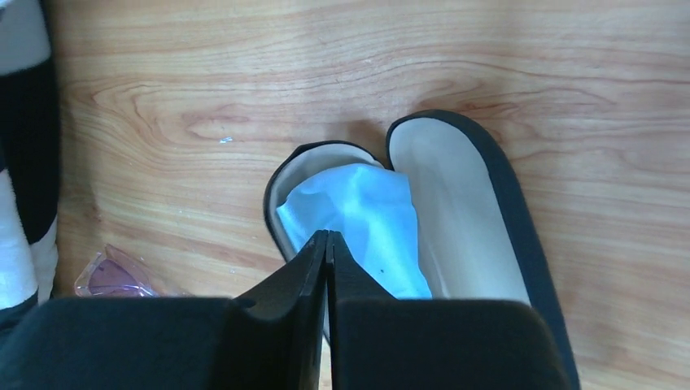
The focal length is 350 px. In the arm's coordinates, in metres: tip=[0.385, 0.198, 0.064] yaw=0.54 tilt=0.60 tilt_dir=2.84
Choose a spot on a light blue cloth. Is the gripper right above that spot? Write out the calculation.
Light blue cloth: at (351, 201)
Spot straight below the gripper: (362, 202)
Offset right in the image ≈ 0.005 m, ignoring height (the point only appears left of the landing spot because of the viewpoint)
Offset up in the image ≈ 0.014 m
Image right, in the arm's axes = (cos(yaw), sin(yaw)) = (cos(0.54), sin(0.54)) = (0.858, 0.514)
Image up, in the arm's axes = (-sin(yaw), cos(yaw)) = (-0.514, 0.858)
Move = offset right × image right + offset up × image up = 0.005 × (0.858, 0.514) + 0.014 × (-0.514, 0.858) = (-0.003, 0.015) m
Goal = tip + move = (0.385, 0.198) + (-0.003, 0.015) = (0.382, 0.213) m
Length of the move = √((-0.003)² + 0.015²) = 0.015 m
Lined up (within 0.02 m)? 0.015 < 0.02, so yes
